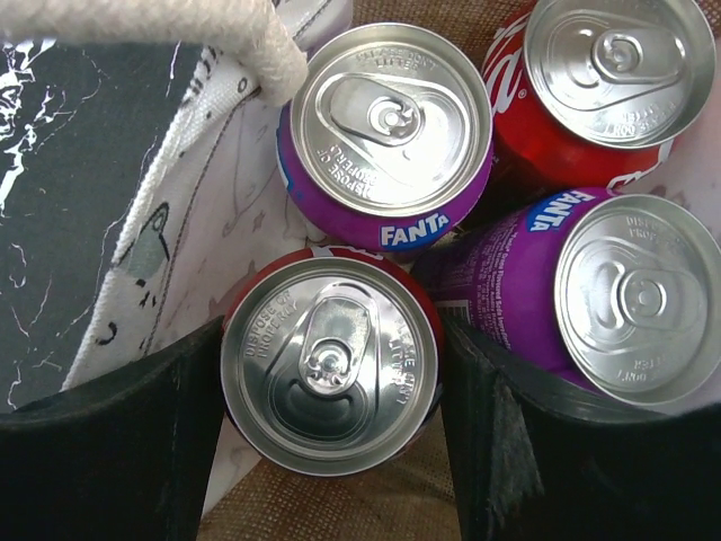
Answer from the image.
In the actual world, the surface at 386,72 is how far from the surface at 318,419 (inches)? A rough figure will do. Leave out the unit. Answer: 4
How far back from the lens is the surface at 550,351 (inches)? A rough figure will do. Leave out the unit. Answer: 4
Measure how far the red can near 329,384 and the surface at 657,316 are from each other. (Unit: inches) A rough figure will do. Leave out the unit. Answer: 3
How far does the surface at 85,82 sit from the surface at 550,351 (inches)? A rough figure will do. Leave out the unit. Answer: 10
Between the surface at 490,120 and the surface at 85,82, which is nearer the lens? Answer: surface at 490,120
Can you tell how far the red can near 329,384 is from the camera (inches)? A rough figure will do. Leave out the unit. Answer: 4
